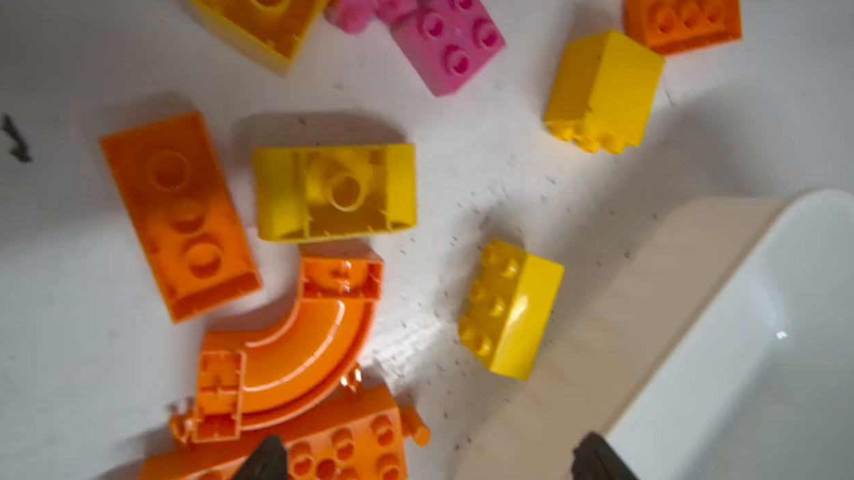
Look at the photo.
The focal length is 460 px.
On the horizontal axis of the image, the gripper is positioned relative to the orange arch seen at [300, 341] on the right.
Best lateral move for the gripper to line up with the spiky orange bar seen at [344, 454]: left.
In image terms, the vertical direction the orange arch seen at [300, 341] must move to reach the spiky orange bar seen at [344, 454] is down.
